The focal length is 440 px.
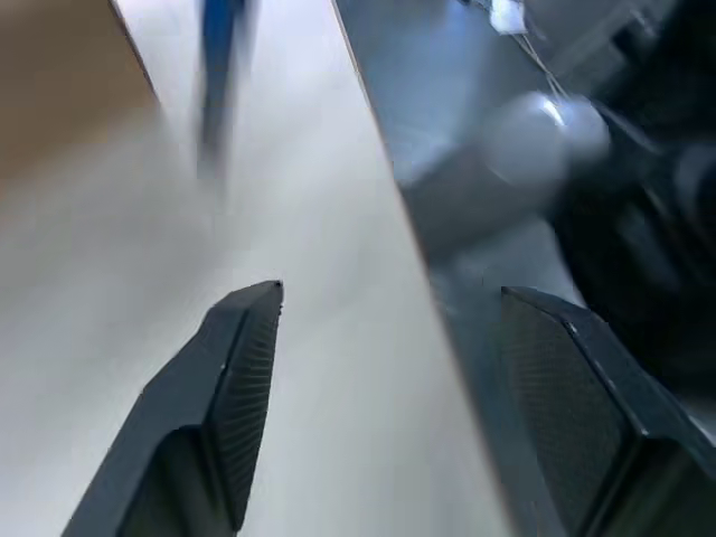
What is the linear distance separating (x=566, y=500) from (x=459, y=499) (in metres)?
0.062

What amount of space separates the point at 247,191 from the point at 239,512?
0.127 m

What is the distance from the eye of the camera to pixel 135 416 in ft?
0.196

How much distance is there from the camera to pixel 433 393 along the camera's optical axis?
141 mm

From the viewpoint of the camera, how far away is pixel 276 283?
0.102 m

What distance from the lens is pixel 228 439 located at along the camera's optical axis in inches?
2.54

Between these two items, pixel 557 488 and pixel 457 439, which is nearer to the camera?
pixel 557 488

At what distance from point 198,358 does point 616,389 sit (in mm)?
61

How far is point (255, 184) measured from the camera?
17.6 centimetres

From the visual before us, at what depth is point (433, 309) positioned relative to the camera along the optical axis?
0.509 feet

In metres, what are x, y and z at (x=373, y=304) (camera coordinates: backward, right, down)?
(-0.154, 0.005, 0.012)

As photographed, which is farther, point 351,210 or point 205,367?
point 351,210

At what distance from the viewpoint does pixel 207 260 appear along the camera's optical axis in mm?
162

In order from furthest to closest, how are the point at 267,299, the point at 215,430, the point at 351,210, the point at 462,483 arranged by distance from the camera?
the point at 351,210 → the point at 462,483 → the point at 267,299 → the point at 215,430

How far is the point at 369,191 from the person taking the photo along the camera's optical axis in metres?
0.176

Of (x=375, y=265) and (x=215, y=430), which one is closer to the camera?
(x=215, y=430)

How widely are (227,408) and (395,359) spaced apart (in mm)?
88

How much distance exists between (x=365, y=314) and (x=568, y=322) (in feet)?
0.279

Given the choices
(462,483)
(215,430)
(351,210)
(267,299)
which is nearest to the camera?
(215,430)

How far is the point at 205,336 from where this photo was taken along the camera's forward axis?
7.2cm

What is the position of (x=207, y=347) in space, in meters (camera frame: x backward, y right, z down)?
(-0.069, -0.024, 0.012)

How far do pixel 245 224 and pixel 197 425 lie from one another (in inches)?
4.67

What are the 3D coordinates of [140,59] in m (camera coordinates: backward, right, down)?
(-0.187, -0.093, -0.090)
